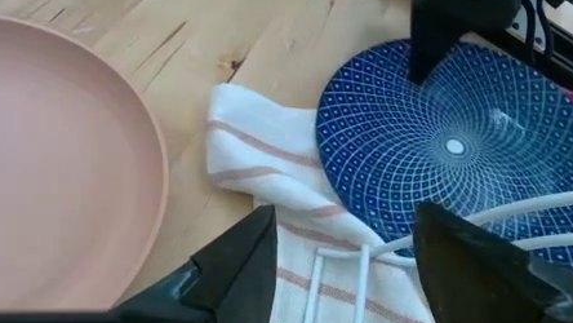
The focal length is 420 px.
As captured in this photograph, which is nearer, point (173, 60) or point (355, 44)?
point (173, 60)

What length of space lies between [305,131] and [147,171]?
0.116m

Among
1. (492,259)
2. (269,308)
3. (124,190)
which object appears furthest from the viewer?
(124,190)

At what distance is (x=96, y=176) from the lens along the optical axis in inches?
9.59

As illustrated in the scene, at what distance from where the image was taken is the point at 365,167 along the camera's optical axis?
0.297 m

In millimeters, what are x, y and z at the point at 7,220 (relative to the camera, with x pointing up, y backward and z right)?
(-31, -225, -146)

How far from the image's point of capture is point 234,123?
27.9cm

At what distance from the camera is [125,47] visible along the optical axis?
0.974 ft

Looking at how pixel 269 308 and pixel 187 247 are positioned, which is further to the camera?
pixel 187 247

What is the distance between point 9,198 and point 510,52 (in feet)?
1.538

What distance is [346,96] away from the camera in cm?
32.2

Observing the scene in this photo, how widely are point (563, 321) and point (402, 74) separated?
0.319 m

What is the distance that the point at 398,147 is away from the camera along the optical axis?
1.045ft

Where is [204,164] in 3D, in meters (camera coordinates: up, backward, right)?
(-0.002, -0.274, -0.053)

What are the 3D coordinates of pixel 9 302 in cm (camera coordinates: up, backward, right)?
(-6.7, -20.3, -13.1)

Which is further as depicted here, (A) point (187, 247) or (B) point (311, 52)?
(B) point (311, 52)

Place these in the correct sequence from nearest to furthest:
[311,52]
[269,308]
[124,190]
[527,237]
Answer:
1. [269,308]
2. [124,190]
3. [527,237]
4. [311,52]

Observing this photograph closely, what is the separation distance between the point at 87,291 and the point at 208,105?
0.460 feet

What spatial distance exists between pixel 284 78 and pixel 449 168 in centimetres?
14.9

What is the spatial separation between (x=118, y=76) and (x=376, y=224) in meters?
0.186

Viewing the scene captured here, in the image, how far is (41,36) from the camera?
0.824 feet

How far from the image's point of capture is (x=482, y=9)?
0.837 ft

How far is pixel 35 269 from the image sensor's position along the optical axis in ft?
0.706
